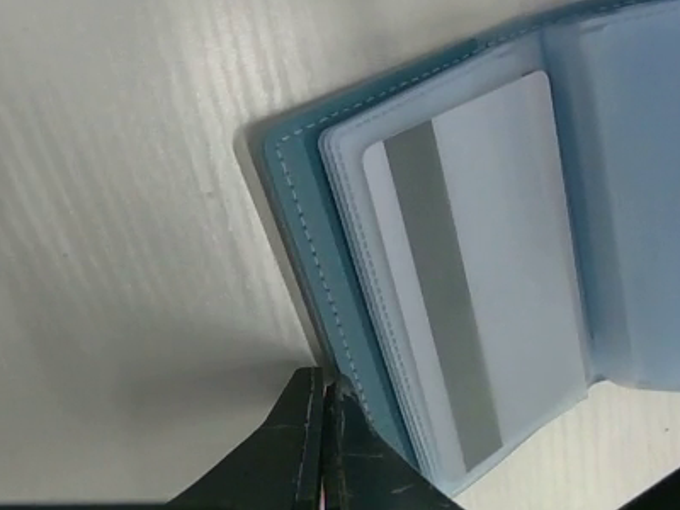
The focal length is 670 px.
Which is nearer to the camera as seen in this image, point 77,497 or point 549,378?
point 77,497

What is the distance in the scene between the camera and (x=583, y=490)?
205mm

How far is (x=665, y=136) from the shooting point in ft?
0.475

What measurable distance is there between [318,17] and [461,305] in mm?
69

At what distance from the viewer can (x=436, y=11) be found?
5.80 inches

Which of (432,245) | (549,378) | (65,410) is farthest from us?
(549,378)

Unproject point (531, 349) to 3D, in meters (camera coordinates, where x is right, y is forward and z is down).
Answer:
(0.048, 0.166, 0.024)

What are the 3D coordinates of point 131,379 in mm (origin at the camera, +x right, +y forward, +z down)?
(-42, 130, 25)

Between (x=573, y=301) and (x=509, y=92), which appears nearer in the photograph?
(x=509, y=92)

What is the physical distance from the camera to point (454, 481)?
6.39 inches

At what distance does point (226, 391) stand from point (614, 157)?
0.333ft

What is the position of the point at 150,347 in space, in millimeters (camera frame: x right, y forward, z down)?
(-38, 131, 19)

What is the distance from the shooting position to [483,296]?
0.155 metres

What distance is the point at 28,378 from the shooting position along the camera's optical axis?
121mm

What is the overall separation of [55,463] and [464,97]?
0.370ft

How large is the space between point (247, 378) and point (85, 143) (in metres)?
0.058

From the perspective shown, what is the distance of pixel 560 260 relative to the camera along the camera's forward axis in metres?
0.167

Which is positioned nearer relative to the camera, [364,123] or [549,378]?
[364,123]

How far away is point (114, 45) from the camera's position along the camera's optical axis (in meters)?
0.118

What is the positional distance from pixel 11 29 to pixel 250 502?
8.6 cm

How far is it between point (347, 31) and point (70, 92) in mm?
56

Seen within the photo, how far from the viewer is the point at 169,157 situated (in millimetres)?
126

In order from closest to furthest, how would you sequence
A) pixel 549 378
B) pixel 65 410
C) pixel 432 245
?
pixel 65 410
pixel 432 245
pixel 549 378
